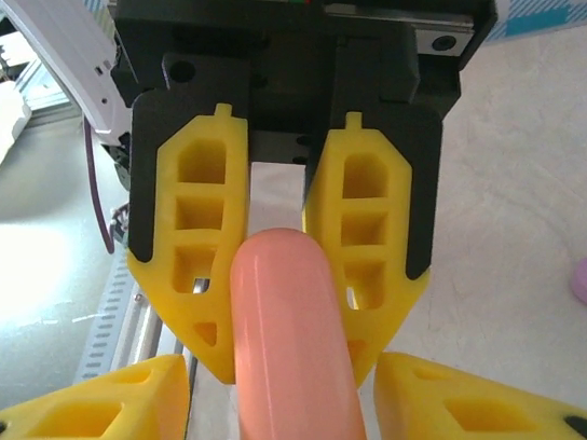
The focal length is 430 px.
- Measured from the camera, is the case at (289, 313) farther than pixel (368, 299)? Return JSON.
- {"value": false}
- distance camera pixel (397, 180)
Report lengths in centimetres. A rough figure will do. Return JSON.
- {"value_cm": 9}
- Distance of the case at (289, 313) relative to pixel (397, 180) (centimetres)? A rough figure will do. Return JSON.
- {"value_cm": 4}
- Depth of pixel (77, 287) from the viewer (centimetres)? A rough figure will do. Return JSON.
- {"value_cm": 51}
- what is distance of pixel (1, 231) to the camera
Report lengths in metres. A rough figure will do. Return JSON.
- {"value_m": 0.62}
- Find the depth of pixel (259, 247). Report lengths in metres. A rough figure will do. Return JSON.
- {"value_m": 0.09}
